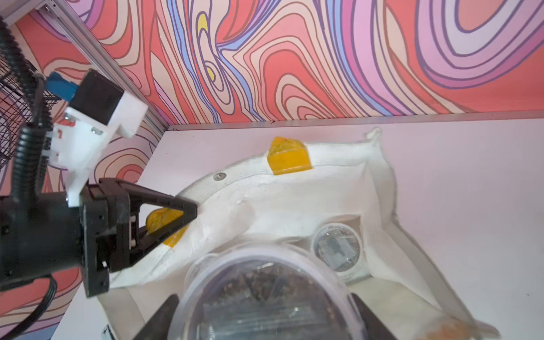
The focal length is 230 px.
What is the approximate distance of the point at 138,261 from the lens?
216 millimetres

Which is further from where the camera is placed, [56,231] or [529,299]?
[529,299]

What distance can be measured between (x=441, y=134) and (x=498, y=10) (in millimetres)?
175

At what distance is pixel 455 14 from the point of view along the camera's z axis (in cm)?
35.9

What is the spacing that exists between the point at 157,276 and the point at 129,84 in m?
0.599

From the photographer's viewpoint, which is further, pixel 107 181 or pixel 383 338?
pixel 107 181

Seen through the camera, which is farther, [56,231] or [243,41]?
[243,41]

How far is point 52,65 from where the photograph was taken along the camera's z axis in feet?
1.623

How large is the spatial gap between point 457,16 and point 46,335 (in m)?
0.963

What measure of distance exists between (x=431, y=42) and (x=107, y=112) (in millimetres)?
472

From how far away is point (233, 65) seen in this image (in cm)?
52.5

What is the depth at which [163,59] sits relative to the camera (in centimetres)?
56.0

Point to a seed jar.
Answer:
[263, 329]

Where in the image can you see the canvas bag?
(297, 191)

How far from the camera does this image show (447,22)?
14.53 inches

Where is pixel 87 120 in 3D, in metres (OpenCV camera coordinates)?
(-0.137, -0.034, 0.163)

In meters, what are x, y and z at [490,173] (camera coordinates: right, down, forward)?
(0.342, 0.006, 0.378)

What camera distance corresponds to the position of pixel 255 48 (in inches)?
18.89

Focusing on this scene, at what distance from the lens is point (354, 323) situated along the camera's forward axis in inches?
2.78
